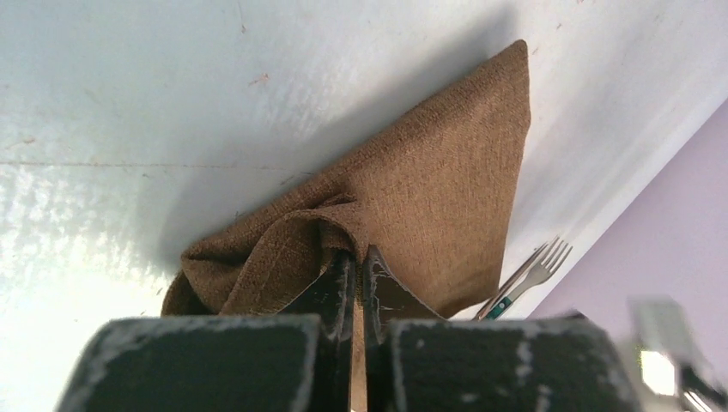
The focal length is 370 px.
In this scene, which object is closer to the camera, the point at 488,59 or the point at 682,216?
the point at 488,59

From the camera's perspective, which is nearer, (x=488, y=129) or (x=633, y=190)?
(x=488, y=129)

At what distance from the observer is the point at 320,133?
0.398 ft

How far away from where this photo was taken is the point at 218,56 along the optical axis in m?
0.087

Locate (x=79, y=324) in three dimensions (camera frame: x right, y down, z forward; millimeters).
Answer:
(-87, 35, 110)

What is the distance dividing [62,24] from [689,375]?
294 mm

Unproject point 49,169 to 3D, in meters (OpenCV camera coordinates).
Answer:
(-0.070, -0.008, 0.081)

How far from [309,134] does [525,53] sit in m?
0.096

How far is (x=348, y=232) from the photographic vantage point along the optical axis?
0.128 metres

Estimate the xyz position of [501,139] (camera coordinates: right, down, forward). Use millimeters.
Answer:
(63, -31, 169)

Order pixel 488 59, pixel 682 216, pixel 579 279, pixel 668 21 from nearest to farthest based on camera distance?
pixel 488 59 < pixel 668 21 < pixel 682 216 < pixel 579 279

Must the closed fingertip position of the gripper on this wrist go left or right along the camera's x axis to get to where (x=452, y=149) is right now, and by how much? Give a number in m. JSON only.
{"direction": "right", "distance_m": 0.038}

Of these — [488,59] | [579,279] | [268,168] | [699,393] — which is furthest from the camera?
[579,279]

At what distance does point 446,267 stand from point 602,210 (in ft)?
1.359

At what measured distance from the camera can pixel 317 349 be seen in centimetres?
3.6

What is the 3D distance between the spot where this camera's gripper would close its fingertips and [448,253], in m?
0.095

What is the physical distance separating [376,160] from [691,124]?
0.637 m

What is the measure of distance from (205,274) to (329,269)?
0.041 m

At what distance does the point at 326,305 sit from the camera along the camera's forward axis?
84mm

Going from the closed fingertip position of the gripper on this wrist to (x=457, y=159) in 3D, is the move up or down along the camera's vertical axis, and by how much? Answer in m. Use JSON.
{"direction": "up", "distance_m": 0.039}

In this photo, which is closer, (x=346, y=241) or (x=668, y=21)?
(x=346, y=241)

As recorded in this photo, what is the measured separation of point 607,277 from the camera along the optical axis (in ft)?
2.351

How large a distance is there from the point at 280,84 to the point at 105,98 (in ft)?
0.135

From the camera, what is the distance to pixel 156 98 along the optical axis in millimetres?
85

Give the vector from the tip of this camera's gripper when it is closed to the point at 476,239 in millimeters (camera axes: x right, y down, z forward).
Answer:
(71, 2, 82)

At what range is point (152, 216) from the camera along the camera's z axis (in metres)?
0.103

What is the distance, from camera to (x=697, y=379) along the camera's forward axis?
0.650 feet
